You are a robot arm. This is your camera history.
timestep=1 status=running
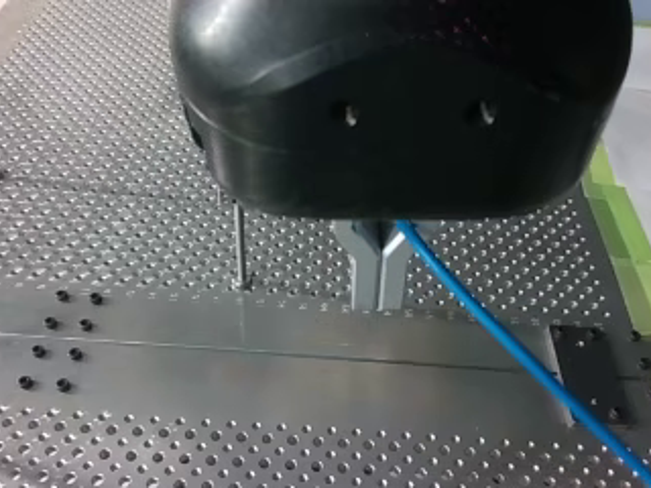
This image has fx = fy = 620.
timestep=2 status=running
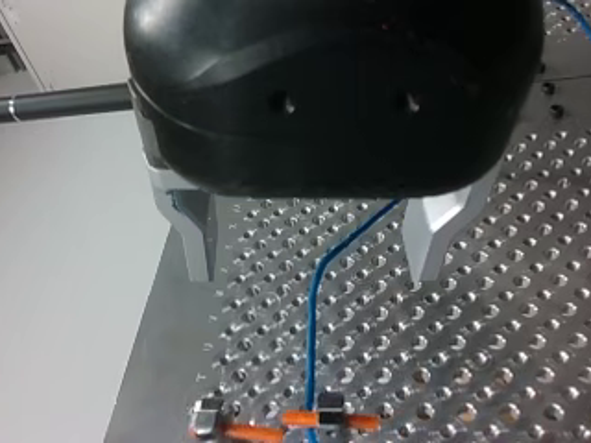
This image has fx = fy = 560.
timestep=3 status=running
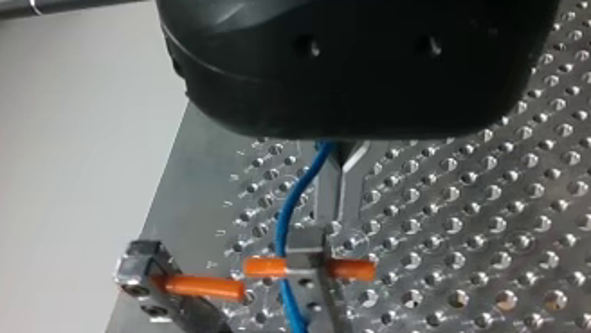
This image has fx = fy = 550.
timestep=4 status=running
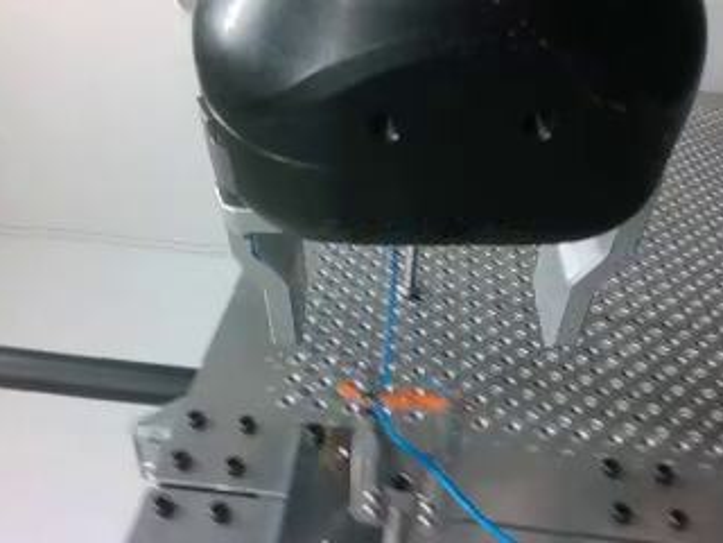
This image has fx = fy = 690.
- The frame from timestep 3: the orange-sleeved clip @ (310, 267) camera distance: 3.1in
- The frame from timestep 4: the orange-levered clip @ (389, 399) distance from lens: 17.0in
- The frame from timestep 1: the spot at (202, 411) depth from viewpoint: 19.5in
